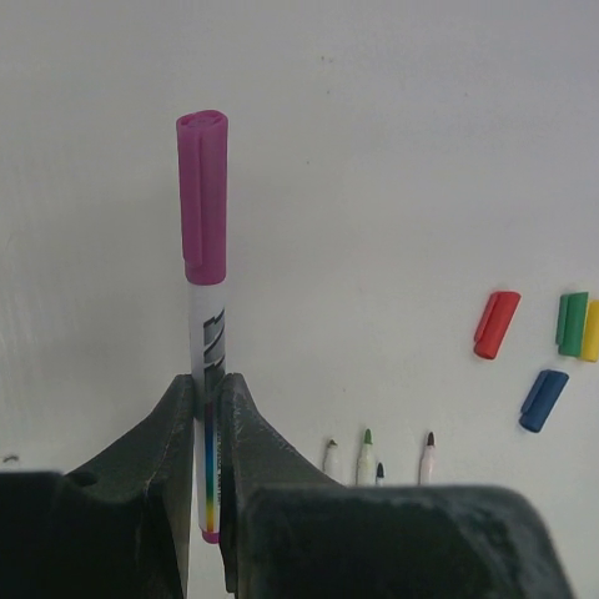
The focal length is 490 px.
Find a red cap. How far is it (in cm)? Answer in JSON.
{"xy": [497, 323], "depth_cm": 26.9}
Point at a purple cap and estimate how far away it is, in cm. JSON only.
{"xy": [202, 194], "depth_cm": 11.5}
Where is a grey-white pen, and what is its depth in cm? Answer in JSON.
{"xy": [206, 327], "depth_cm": 13.1}
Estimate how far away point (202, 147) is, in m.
0.11
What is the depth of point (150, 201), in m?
0.20
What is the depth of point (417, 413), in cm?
25.4
